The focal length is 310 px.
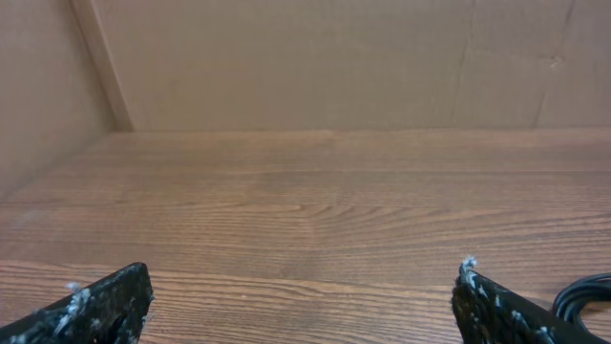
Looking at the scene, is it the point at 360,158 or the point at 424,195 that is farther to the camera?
the point at 360,158

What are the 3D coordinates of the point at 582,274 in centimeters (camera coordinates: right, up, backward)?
(25.7, -9.5, -28.6)

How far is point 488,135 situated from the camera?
1.806 feet

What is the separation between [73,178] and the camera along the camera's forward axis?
0.528 meters

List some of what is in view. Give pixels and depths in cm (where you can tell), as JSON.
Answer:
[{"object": "cables", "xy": [582, 291]}, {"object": "brown cardboard wall", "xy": [325, 57], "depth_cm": 56.4}]

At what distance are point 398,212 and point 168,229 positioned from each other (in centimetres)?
28.9

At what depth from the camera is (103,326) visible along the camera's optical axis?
0.075 m

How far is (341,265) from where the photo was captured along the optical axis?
1.047 feet

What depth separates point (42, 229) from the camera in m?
0.409

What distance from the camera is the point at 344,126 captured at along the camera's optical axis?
2.049 ft

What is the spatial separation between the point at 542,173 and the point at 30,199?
76.9 centimetres

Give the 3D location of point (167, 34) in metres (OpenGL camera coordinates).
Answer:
(-0.263, 0.261, -0.583)

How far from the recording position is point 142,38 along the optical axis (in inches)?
23.41

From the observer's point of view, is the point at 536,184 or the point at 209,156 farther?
the point at 209,156

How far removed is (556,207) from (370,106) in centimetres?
33.4

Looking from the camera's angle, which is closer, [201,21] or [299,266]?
[299,266]

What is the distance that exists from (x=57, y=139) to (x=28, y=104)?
7.8 centimetres

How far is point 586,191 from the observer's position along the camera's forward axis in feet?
1.284
